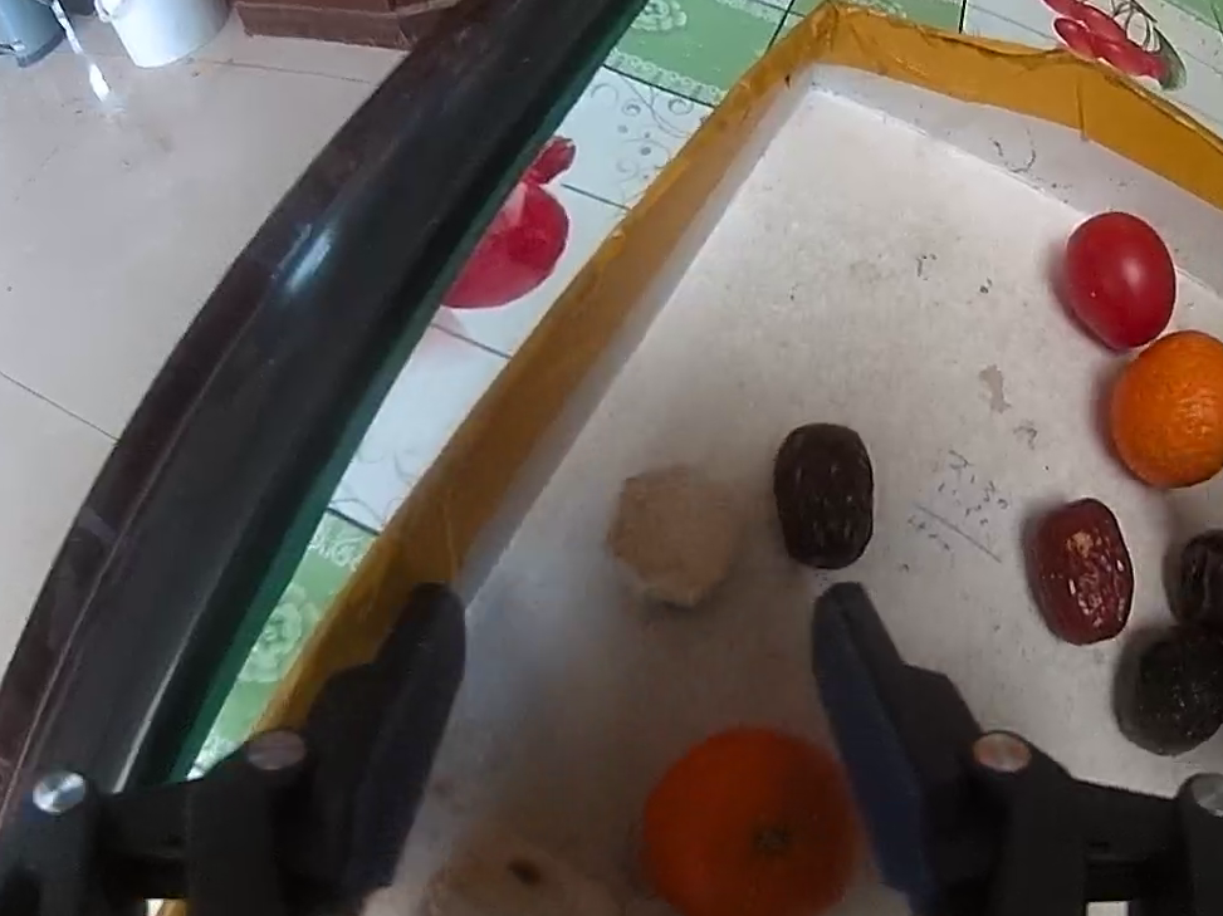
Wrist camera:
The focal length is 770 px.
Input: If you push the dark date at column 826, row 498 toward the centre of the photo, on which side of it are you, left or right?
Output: right
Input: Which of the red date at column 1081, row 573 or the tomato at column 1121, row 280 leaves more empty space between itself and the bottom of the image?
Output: the tomato
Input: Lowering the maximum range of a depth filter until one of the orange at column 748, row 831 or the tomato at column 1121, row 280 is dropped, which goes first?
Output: the tomato
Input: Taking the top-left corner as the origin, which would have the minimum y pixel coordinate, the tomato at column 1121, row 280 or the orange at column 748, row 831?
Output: the tomato
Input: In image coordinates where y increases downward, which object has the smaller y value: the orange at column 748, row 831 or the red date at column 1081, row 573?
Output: the red date
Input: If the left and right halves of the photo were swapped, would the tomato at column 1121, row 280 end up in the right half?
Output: no
